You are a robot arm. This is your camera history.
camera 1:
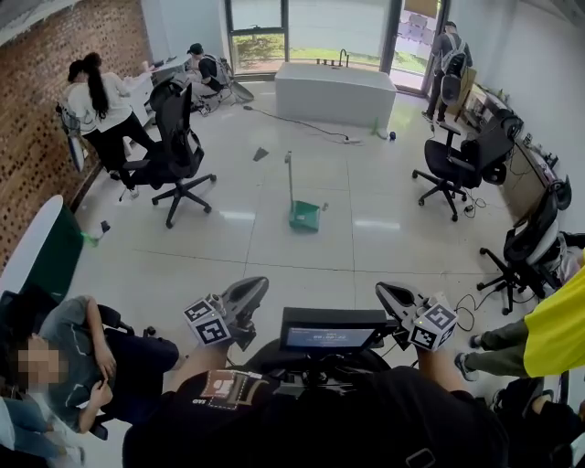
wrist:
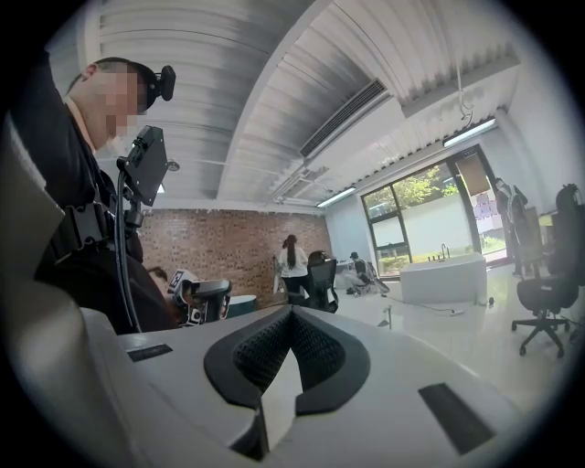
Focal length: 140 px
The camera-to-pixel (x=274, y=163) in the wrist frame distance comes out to 401 centimetres.
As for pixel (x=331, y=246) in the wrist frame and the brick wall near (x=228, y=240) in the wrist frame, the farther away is pixel (x=331, y=246) in the wrist frame.
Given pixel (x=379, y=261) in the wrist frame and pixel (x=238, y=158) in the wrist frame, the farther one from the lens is pixel (x=379, y=261) in the wrist frame.
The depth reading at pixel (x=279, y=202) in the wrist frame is 661 centimetres.
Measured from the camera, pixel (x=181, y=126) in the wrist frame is 206 centimetres away.
